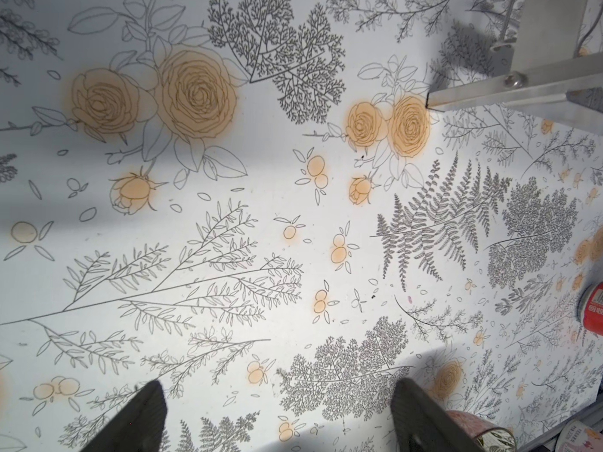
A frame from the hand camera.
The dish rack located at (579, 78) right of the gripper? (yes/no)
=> Yes.
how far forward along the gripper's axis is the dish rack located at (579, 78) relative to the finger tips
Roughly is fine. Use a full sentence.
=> Ignoring sideways offset, the dish rack located at (579, 78) is ahead of the fingertips along the approach axis by 9 centimeters.
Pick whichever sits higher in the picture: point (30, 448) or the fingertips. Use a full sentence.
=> The fingertips are higher in the picture.
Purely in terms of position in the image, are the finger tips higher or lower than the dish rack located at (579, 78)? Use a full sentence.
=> The finger tips are lower in the image.
